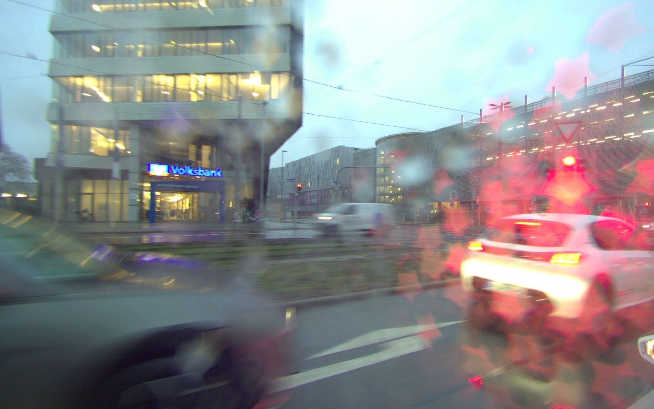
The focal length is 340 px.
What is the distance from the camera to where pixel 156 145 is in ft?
114

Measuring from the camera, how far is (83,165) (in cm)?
2939

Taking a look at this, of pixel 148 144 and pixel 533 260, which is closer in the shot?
pixel 533 260

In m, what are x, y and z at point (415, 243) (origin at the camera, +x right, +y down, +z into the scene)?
(3.35, 1.37, 13.02)

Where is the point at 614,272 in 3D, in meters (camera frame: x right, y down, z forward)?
(3.71, 0.82, 4.37)

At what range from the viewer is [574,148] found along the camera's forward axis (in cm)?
1126

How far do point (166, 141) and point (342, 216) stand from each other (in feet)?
68.3

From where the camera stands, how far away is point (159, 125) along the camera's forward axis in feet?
99.3

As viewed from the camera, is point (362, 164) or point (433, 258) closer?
point (433, 258)

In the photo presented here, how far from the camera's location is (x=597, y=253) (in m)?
4.29

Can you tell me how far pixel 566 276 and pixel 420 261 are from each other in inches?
174

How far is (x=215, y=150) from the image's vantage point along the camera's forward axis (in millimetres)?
33941

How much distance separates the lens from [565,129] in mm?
11331

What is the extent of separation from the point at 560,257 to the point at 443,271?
10.4 feet

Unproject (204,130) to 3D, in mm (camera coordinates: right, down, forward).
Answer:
(-11944, -7019, 32077)

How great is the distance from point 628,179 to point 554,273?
6781 centimetres

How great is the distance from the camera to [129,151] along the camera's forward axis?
28598mm

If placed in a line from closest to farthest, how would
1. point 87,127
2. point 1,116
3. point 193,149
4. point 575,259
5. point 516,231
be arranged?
point 575,259 → point 516,231 → point 1,116 → point 87,127 → point 193,149

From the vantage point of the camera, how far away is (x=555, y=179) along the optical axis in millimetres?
11532

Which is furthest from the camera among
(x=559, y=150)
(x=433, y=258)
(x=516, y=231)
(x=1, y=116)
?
(x=1, y=116)

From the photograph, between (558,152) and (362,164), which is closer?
(558,152)

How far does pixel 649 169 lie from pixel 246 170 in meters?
60.5

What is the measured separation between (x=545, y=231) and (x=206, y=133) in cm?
3316
